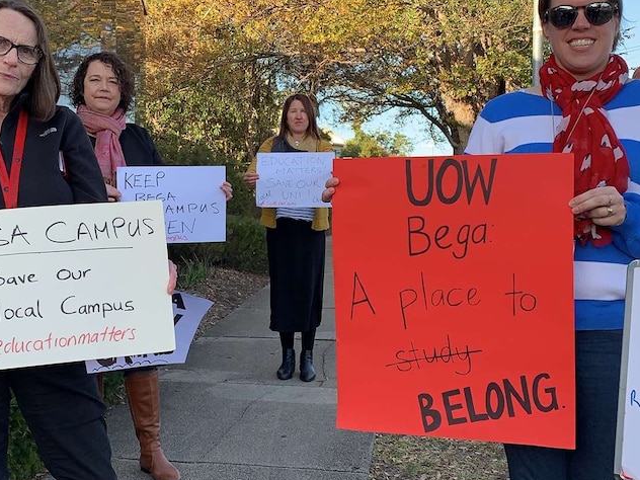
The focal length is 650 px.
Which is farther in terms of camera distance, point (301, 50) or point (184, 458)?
point (301, 50)

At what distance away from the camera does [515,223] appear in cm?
182

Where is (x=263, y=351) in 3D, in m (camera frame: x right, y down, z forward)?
(-0.52, 1.03, 6.03)

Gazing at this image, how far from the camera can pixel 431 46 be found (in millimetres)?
12779

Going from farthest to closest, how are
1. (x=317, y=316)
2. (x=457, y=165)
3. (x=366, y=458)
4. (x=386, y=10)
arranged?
(x=386, y=10) → (x=317, y=316) → (x=366, y=458) → (x=457, y=165)

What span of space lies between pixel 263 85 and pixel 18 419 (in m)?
11.5

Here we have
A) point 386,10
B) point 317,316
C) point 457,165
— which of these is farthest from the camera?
point 386,10

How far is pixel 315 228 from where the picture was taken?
4767 mm

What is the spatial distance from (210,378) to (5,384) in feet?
10.5

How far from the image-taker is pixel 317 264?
4941 millimetres

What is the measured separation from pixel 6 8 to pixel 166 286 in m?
0.99

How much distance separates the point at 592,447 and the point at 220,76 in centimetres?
1201

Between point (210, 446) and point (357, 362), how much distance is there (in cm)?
219

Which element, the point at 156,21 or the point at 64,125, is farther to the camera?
the point at 156,21

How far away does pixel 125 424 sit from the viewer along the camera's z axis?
4.15m

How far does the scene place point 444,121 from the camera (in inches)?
703

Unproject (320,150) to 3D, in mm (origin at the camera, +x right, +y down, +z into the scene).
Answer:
(5, -667, 4834)

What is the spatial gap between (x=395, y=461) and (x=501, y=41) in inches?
401

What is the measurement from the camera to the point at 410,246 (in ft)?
6.34

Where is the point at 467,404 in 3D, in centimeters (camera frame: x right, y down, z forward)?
(43, 48, 189)

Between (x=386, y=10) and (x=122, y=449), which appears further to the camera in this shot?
(x=386, y=10)

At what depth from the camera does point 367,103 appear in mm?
16803

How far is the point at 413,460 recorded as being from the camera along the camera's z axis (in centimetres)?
367
